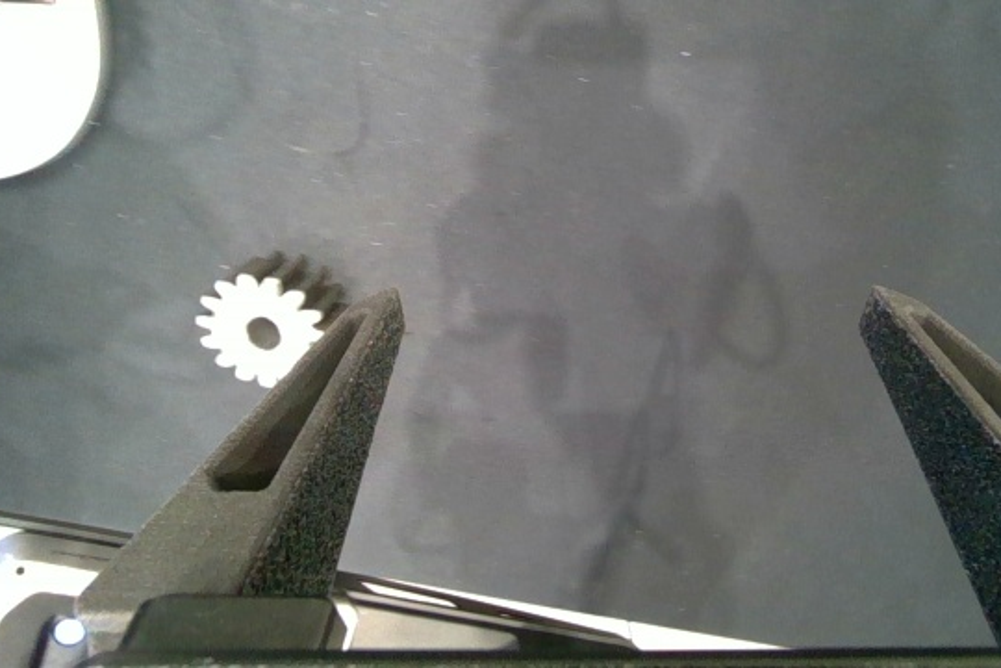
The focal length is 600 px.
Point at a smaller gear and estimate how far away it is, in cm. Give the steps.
Location: (275, 305)
Edges: (218, 365), (307, 265)
Apparent size = sqrt((307 - 218)**2 + (365 - 265)**2) = 134 px
Actual size ~ 5.4 cm
Depth = focal length * actual size / apparent size = 600 * 5.4 / 134 = 24.2 cm
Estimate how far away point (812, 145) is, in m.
0.241
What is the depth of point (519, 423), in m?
0.298
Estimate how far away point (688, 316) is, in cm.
27.3
